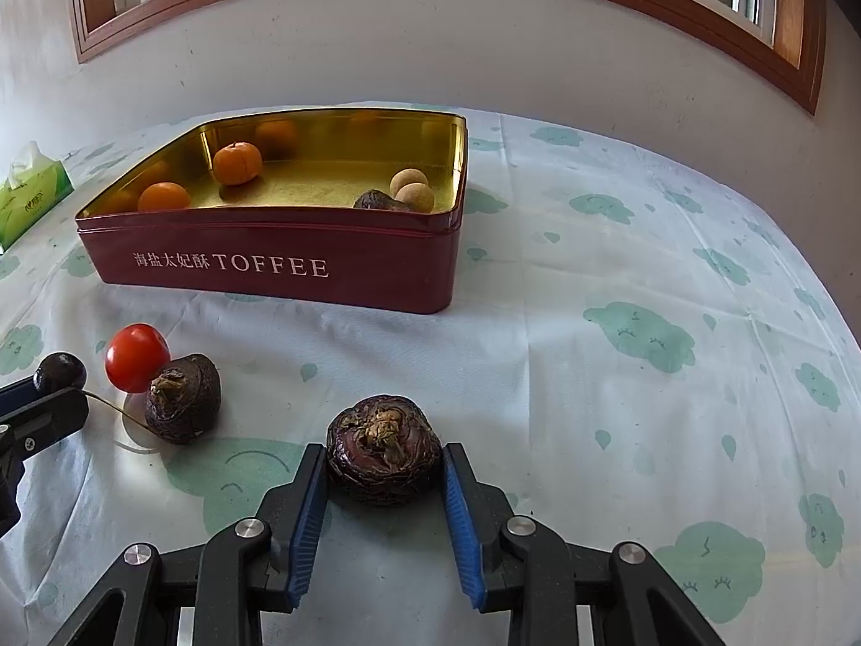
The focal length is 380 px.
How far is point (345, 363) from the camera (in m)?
0.158
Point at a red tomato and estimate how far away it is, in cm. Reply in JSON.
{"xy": [136, 352], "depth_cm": 13.4}
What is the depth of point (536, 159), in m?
0.310
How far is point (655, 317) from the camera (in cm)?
17.3
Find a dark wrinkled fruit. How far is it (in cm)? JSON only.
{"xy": [384, 450], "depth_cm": 10.8}
